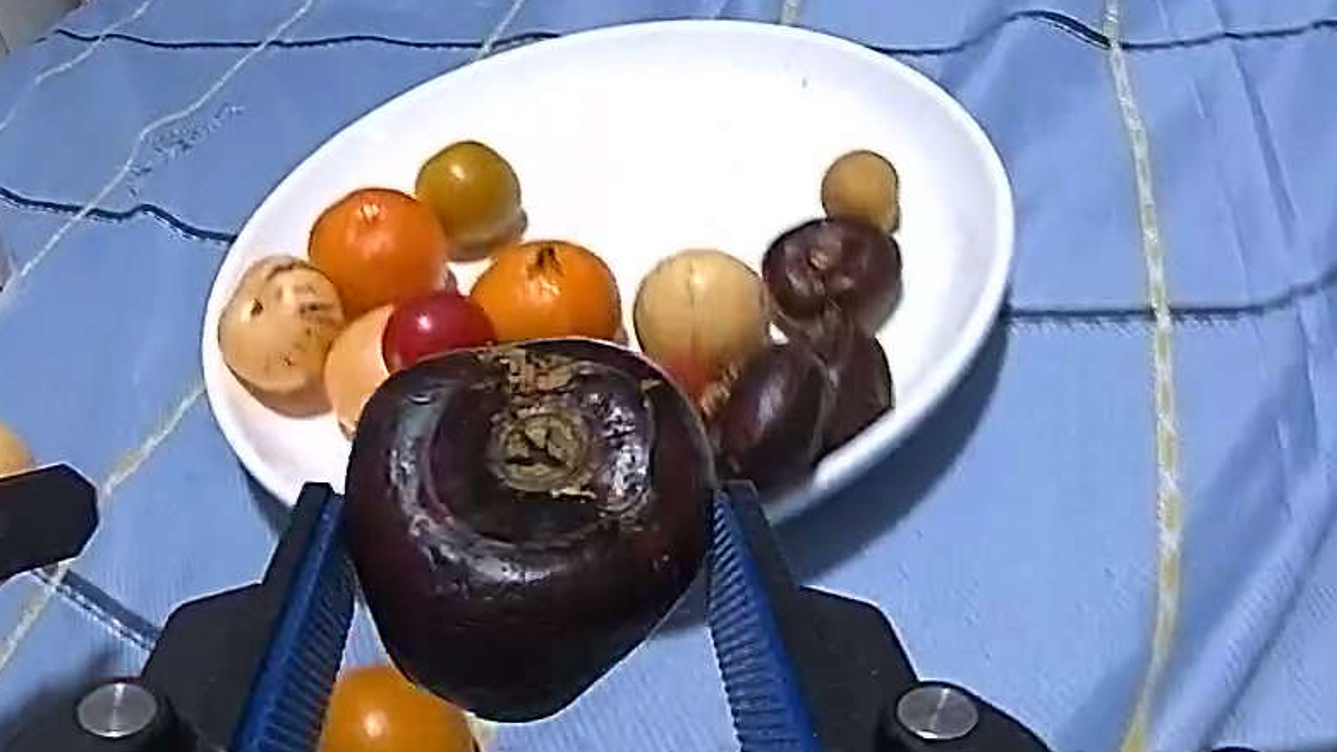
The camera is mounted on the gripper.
Operator: How broad is the dark purple fruit at (x=520, y=488)?
Robot: 0.040 meters
Operator: Can you tell how far the white oval plate is from the camera?
Robot: It's about 0.404 meters away.
Operator: Find the depth of the blue cloth.
Robot: Roughly 0.216 meters from the viewpoint.
